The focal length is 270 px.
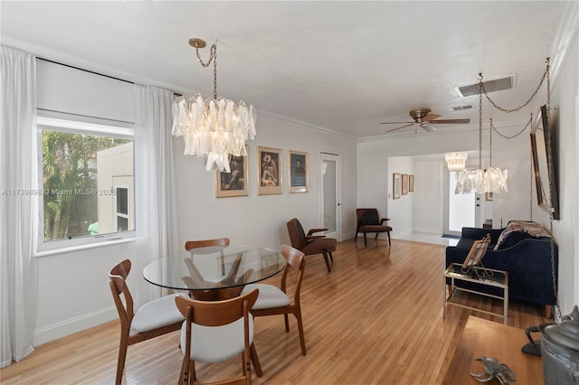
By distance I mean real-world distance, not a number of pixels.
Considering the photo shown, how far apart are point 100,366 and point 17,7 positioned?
2752 millimetres

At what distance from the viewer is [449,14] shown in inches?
77.7

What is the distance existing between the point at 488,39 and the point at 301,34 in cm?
160

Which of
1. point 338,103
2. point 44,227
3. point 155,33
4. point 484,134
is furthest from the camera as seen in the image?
point 484,134

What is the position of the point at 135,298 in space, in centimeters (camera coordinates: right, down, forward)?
(-175, 121, 309)

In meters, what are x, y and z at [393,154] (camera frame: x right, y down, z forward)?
(2.65, -0.95, 6.89)

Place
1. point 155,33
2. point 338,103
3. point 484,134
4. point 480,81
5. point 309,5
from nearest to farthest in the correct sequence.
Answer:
1. point 309,5
2. point 155,33
3. point 480,81
4. point 338,103
5. point 484,134

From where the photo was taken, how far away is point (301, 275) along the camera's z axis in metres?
2.28

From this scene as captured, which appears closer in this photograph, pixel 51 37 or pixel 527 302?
pixel 51 37

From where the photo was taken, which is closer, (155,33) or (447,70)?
(155,33)

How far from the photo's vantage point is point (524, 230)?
3391 mm

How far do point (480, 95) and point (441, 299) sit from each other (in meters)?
2.76

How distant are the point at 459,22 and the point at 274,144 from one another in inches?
130

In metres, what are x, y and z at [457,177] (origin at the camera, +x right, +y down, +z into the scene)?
(2.36, -0.21, 3.82)

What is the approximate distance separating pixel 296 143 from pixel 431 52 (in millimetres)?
3132

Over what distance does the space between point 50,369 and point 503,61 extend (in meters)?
4.95

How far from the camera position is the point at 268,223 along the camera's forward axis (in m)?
4.84

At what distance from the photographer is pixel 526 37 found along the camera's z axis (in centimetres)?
229

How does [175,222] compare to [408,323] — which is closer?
[408,323]

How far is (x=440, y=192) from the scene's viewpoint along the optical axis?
8344 mm

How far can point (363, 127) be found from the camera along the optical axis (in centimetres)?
605

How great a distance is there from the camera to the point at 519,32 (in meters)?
2.22

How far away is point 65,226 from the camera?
9.05 ft
